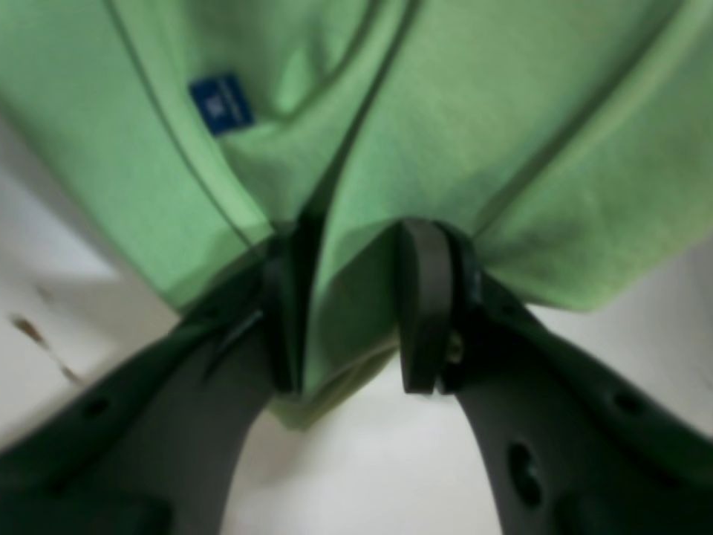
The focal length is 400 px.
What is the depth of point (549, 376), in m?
0.065
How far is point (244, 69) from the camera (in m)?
0.108
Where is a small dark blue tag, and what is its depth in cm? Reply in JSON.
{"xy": [222, 102], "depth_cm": 10.7}
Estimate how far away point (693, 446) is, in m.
0.051
